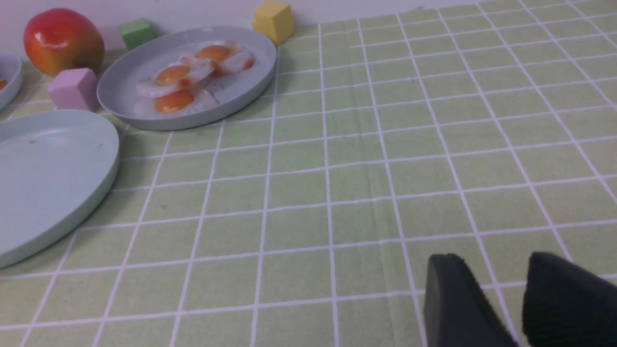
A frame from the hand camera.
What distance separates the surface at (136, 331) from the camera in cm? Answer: 26.4 cm
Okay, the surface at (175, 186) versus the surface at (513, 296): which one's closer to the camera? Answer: the surface at (513, 296)
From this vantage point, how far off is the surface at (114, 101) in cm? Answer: 44.0 cm
